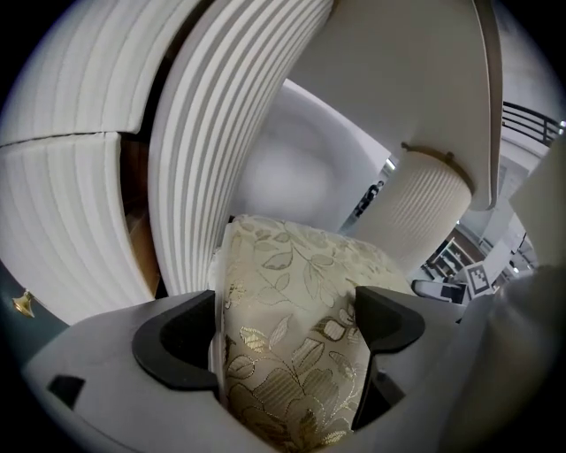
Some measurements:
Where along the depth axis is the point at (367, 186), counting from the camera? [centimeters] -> 70.0 centimeters
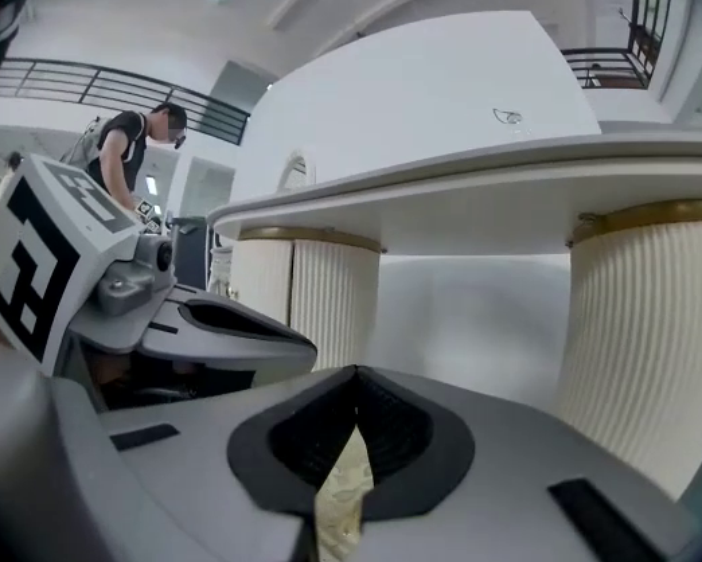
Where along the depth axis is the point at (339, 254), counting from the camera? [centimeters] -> 40.1 centimeters
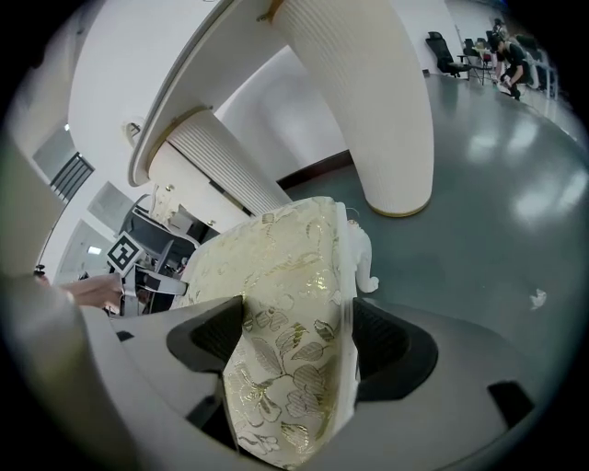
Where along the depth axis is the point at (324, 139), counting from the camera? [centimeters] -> 71.8 centimeters
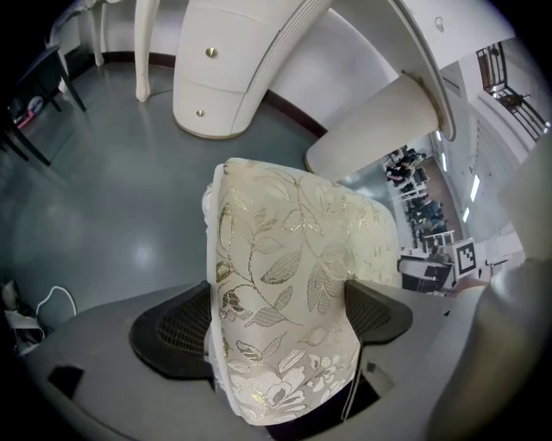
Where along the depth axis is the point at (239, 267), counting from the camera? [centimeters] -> 8.8 centimeters
